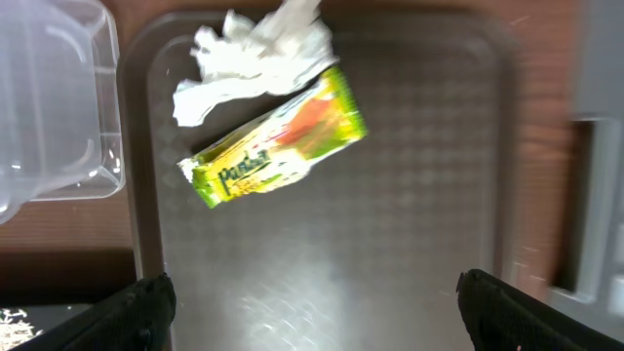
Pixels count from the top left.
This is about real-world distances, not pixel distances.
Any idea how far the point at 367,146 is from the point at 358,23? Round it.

about 4 inches

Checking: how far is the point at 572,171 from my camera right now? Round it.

about 11 inches

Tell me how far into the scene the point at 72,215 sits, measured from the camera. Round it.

about 10 inches

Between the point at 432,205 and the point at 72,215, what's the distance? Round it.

about 11 inches

